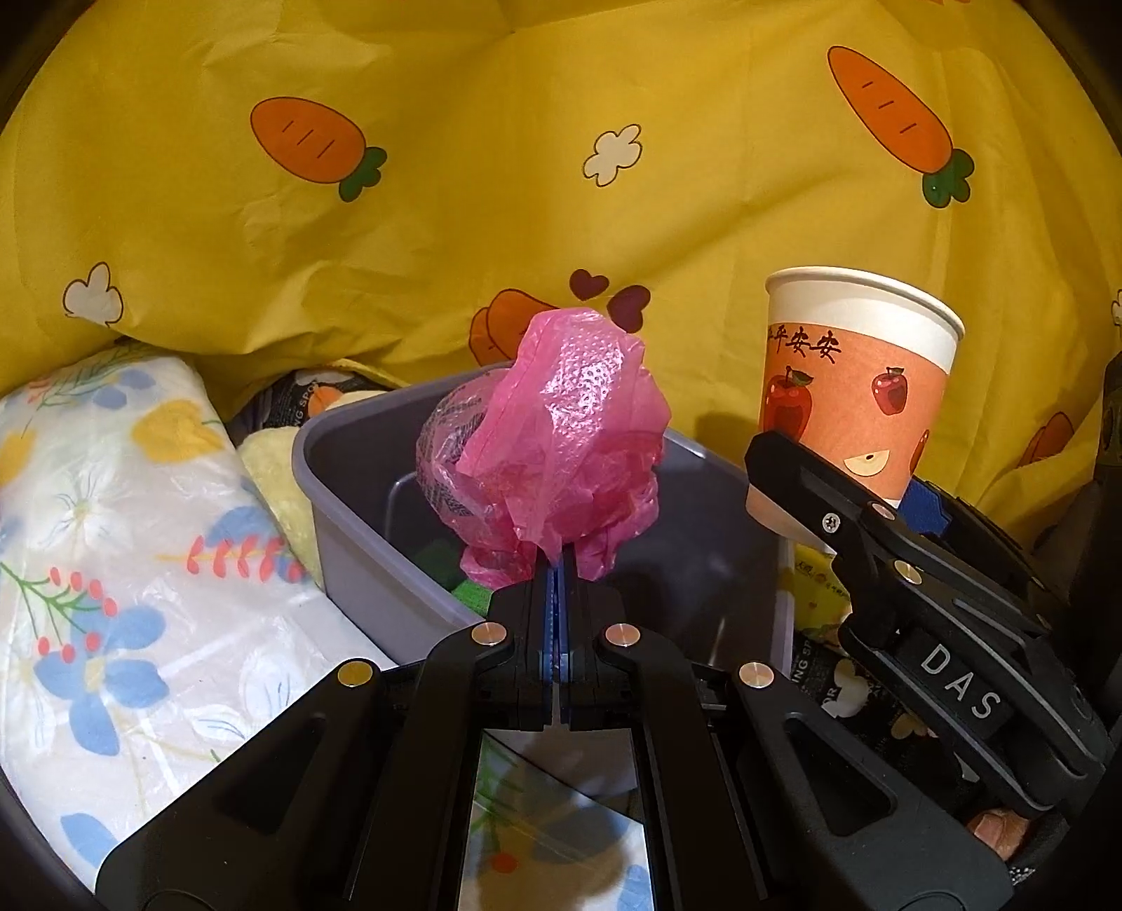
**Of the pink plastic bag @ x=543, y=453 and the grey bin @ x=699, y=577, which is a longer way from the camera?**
grey bin

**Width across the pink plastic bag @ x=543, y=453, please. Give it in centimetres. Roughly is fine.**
6

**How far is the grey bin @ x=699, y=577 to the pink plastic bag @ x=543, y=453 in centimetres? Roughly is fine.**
27

